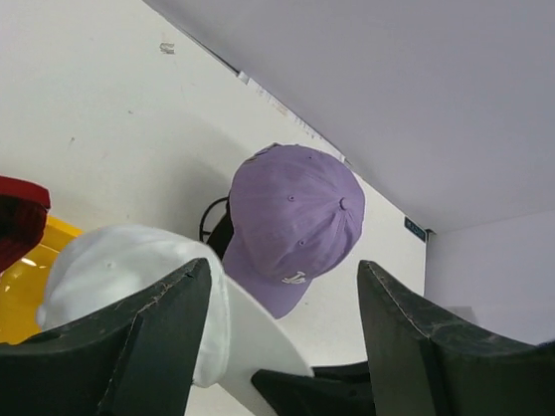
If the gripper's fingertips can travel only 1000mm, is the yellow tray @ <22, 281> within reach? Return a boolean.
True

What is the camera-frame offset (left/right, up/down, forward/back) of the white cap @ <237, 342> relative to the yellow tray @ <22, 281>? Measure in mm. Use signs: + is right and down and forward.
274, 25, -151

